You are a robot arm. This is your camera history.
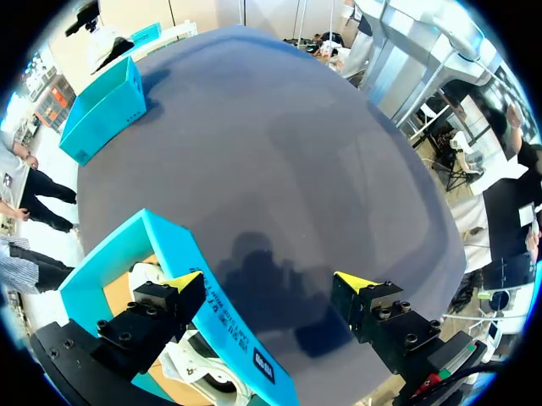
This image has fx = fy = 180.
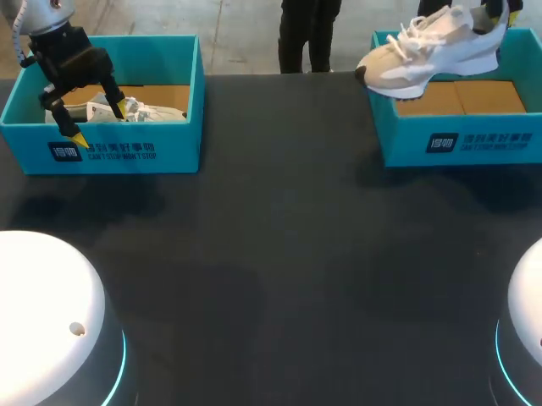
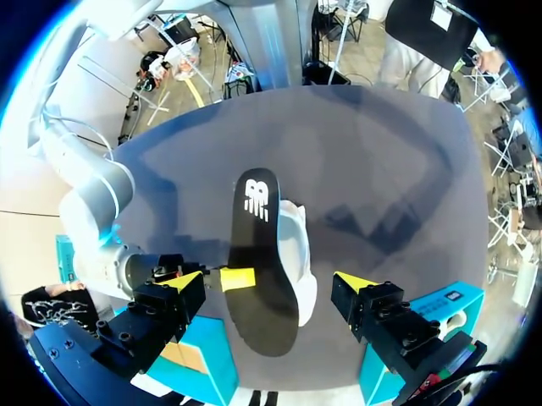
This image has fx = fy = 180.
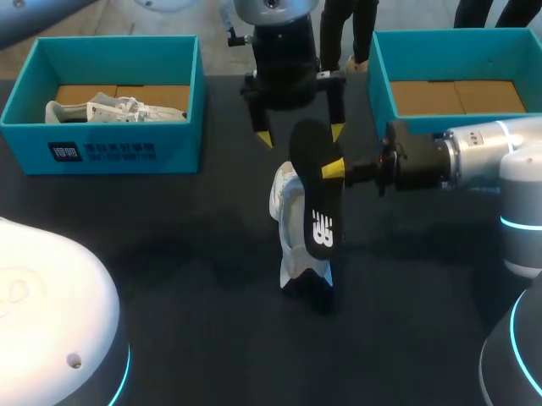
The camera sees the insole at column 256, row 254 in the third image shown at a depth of 18cm.
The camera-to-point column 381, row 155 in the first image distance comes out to 38cm.
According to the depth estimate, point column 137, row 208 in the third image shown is 50cm from the camera.
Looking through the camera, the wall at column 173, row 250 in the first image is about 19cm away.
